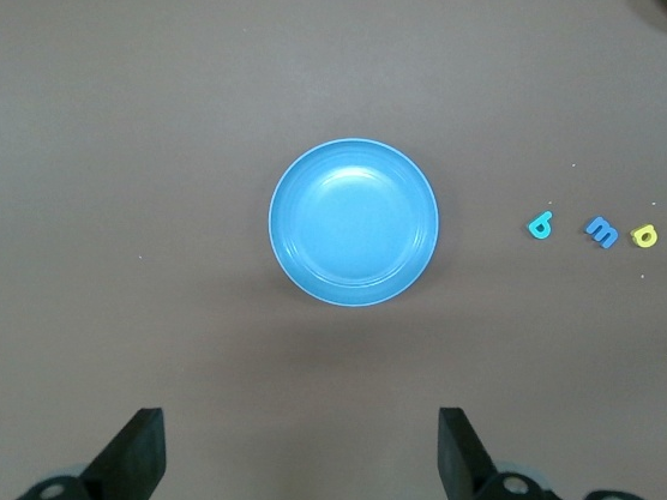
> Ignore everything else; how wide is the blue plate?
around 19.8 cm
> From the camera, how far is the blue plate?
around 56.0 cm
